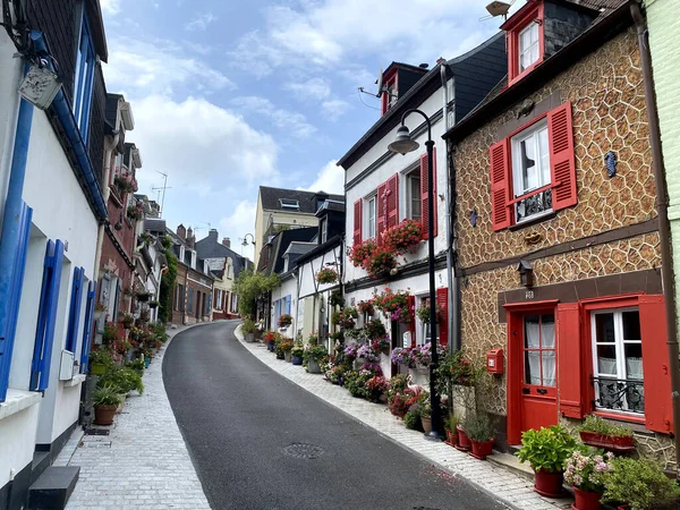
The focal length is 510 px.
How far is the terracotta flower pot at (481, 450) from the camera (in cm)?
728.5
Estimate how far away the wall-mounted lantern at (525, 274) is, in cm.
731.6
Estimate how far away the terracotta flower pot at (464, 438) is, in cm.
764.5
